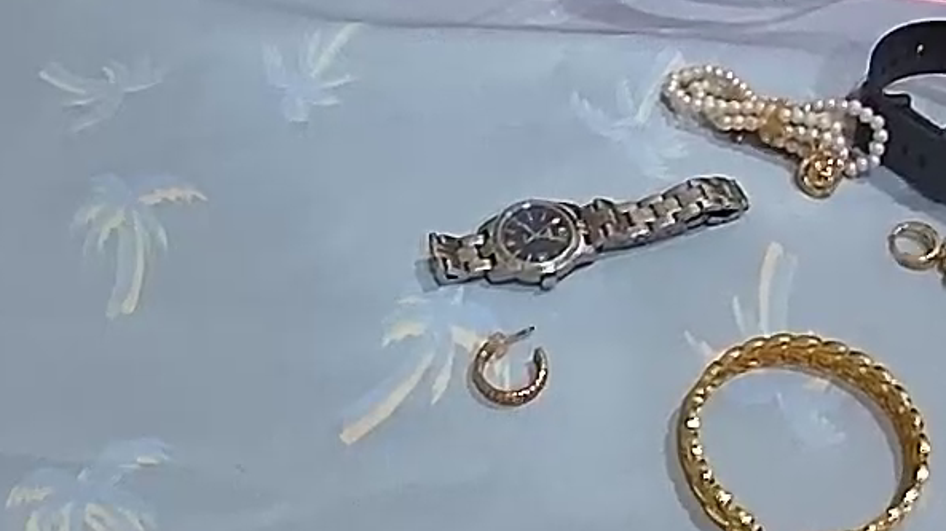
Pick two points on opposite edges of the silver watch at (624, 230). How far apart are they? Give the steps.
Physical size ≈ 8.6 cm
Endpoints: (427, 258), (737, 215)
Size in pixels = sqrt((737 - 427)^2 + (258 - 215)^2) = 313 px
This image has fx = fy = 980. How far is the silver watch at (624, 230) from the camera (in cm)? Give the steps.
Depth = focal length * physical size / size in pixels = 980 * 8.6 / 313 = 26.9 cm
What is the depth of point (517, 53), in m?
0.310
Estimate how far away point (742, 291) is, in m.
0.243
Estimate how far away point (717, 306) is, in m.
0.241
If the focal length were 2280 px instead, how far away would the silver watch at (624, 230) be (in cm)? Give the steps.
Depth = focal length * physical size / size in pixels = 2280 * 8.6 / 313 = 62.6 cm
